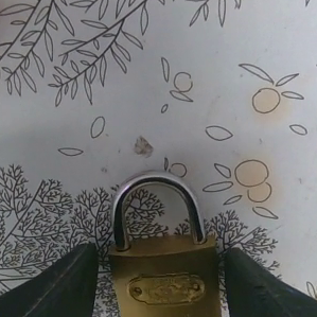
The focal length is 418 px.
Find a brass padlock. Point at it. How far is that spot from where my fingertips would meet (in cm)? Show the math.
Where the fingertips would meet: at (159, 256), depth ≈ 14.9 cm
Brass padlock: at (164, 287), depth ≈ 14.2 cm
Ahead = object depth - fingertip depth = 14.2 - 14.9 = -0.7 cm
Right of the fingertips ≈ 0.2 cm
Down from the fingertips ≈ 1.0 cm
Distance = √(ahead² + right² + down²) = √((-0.7)² + 0.2² + 1.0²) = 1.2 cm
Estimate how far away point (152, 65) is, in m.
0.12
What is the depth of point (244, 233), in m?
0.15
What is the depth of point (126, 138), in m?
0.13
